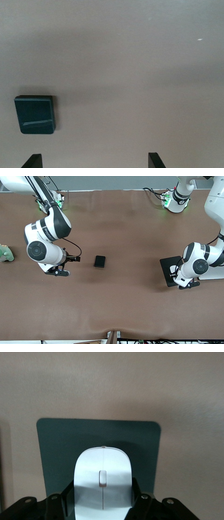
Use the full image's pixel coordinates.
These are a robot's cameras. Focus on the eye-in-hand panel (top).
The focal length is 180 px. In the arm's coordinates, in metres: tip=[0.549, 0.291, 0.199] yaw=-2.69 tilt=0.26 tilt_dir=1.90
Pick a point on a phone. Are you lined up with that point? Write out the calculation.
Phone: pixel (35, 114)
Where the gripper would land: (104, 83)
Gap right in the picture ≈ -0.136 m
Gap up in the picture ≈ -0.058 m
Picture right, in the arm's axes = (cos(yaw), sin(yaw)) = (cos(-2.69), sin(-2.69)) = (-0.900, -0.436)
Picture up, in the arm's axes = (-sin(yaw), cos(yaw)) = (0.436, -0.900)
Move = gap right × picture right + gap up × picture up = -0.136 × (-0.900, -0.436) + (-0.058) × (0.436, -0.900) = (0.097, 0.111) m
Target = tip + move = (0.549, 0.291) + (0.097, 0.111) = (0.646, 0.402) m
Distance to move = √(0.097² + 0.111²) = 0.147 m
Lined up (within 0.02 m)? 0.147 ≥ 0.02, so no
